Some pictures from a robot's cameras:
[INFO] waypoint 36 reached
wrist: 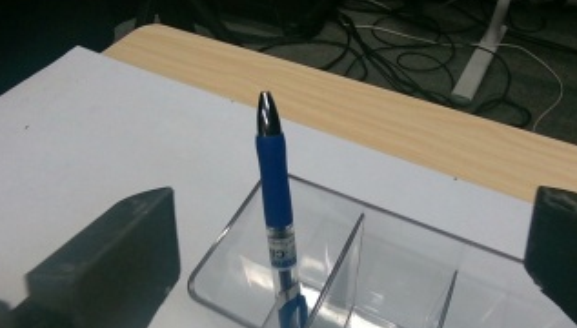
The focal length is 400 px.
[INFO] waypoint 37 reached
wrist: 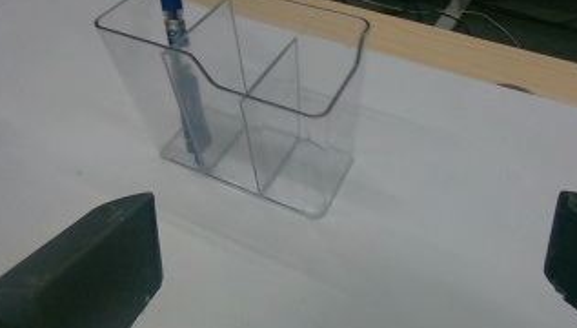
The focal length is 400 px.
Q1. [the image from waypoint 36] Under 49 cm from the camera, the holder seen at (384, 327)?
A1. yes

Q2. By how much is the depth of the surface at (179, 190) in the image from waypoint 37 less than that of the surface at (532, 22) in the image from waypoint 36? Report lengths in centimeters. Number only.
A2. 130.1

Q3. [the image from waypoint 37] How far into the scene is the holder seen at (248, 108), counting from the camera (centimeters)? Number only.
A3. 19.0

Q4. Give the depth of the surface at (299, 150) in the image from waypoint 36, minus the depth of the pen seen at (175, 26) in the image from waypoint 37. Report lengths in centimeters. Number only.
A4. 8.1

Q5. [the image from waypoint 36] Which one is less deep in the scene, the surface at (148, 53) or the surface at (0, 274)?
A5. surface at (0, 274)

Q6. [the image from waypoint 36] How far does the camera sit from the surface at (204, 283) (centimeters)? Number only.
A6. 13.8

